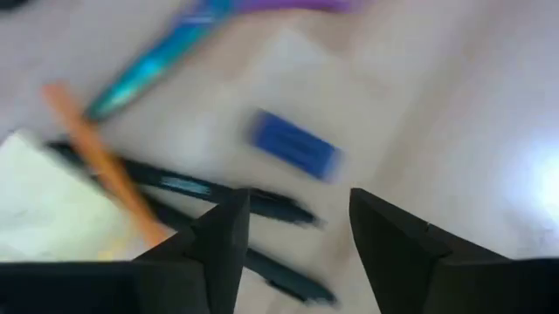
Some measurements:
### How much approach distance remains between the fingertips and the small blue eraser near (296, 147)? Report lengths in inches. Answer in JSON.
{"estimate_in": 1.9}

